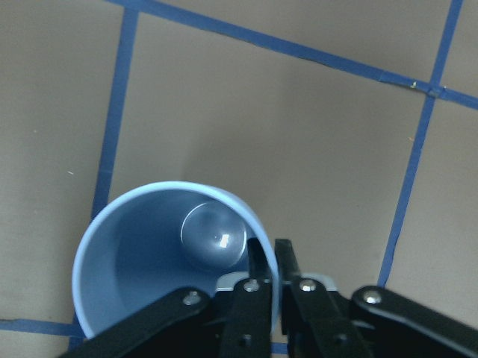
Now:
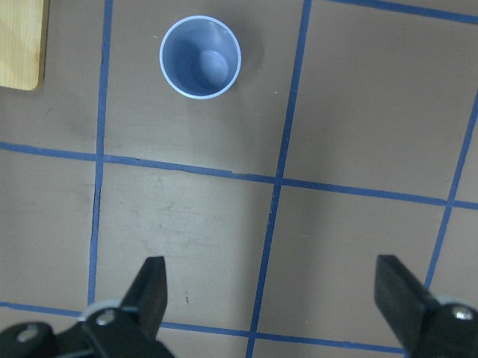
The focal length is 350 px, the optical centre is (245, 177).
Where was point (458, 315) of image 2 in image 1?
on the gripper
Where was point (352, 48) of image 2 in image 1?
[211, 109]
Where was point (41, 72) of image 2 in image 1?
out of view
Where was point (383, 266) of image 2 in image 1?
on the gripper
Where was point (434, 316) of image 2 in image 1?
on the gripper
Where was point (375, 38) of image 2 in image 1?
[250, 97]
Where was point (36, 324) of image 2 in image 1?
on the gripper
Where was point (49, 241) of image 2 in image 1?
out of view
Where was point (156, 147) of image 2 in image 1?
out of view
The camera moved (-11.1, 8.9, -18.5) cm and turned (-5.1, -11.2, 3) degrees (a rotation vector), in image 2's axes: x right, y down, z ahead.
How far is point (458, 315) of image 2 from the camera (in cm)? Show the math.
In image 1: it moves with the camera, so can't triangulate
Depth ≈ 9.6 cm
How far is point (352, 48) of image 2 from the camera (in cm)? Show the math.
In image 1: (211, 109)
Lens distortion: small
Without the rotation = (211, 109) rotated by (5.1, 11.2, -3) degrees = (275, 76)
Parallax in x = 275 − 352 = -77 px
Pixels from centre = 275 − 245 = 30 px
Depth = (focal length × move right − pixels from centre × move ahead) / parallax = (350 × (-11.1) − 30 × (-18.5)) / (-77) = (-3885 − (-555)) / (-77) = -3330 / (-77) = 43.2 cm
